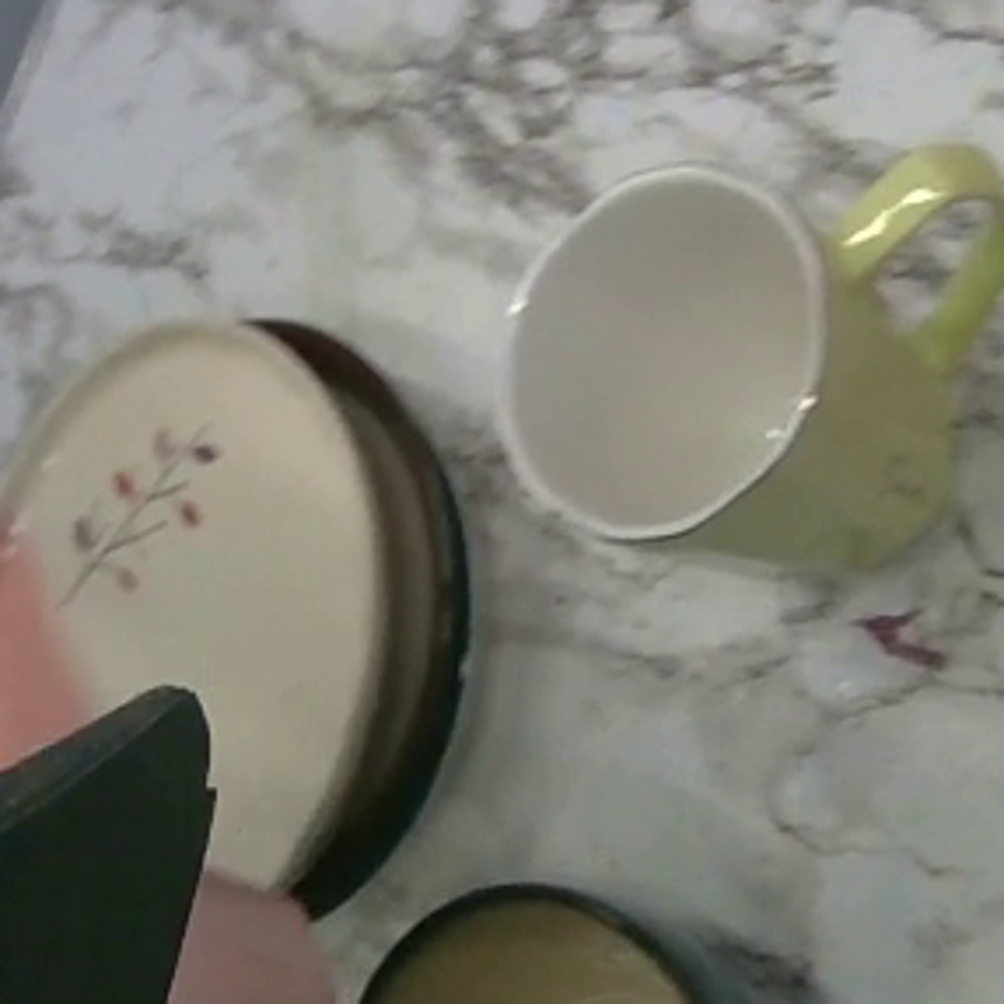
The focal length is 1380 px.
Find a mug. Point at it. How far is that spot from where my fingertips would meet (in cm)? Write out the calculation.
Where the fingertips would meet: pixel (610, 711), depth: about 14.9 cm
Mug: pixel (715, 390), depth: about 33.7 cm
Ahead = object depth - fingertip depth = 33.7 - 14.9 = 18.8 cm
Right of the fingertips: about 1.8 cm
Down from the fingertips: about -5.4 cm
Total distance = sqrt(ahead^2 + right^2 + down^2) = sqrt(18.8^2 + 1.8^2 + (-5.4)^2) = 19.6 cm
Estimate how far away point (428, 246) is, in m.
0.492
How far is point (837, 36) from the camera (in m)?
0.419
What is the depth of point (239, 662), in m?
0.426
